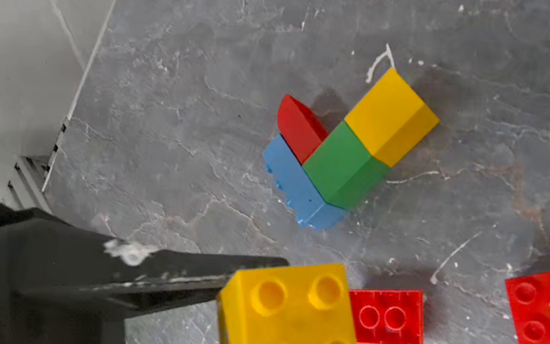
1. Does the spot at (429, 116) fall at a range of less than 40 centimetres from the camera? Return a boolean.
True
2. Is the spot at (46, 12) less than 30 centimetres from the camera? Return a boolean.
False
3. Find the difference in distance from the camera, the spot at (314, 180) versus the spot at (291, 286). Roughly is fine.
17 centimetres.
